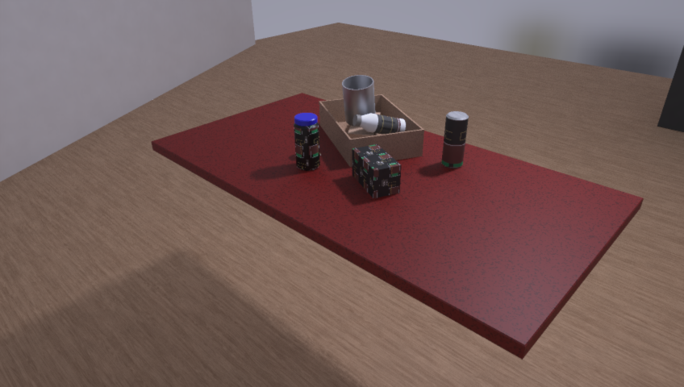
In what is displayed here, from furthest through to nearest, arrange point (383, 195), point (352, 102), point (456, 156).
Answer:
point (352, 102)
point (456, 156)
point (383, 195)

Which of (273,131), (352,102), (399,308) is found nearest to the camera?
(352,102)

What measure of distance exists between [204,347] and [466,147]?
1.202 metres

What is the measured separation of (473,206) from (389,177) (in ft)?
0.632

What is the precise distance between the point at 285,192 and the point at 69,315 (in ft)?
4.510

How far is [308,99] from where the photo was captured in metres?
1.688

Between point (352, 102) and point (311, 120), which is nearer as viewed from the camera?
point (311, 120)

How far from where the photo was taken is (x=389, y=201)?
1.079 meters

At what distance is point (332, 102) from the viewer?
145.4 centimetres

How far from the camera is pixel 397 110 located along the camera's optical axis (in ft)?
4.548

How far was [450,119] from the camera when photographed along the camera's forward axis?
1158mm

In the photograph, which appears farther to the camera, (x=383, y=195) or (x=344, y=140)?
(x=344, y=140)

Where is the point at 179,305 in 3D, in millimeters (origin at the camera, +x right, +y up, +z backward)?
(-670, -464, -2004)

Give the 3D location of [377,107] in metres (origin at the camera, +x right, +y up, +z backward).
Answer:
(0.111, 0.266, -1.506)

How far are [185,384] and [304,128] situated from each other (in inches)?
41.64

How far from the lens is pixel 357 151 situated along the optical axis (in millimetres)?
1138

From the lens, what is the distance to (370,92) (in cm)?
129.3

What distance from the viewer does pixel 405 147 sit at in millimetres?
1252

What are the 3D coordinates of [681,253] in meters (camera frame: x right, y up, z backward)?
(1.584, -0.281, -2.269)

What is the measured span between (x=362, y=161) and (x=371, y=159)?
0.021 m

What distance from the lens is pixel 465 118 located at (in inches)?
45.46

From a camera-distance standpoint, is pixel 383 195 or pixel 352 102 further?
pixel 352 102

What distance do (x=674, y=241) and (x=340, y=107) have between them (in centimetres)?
190.5
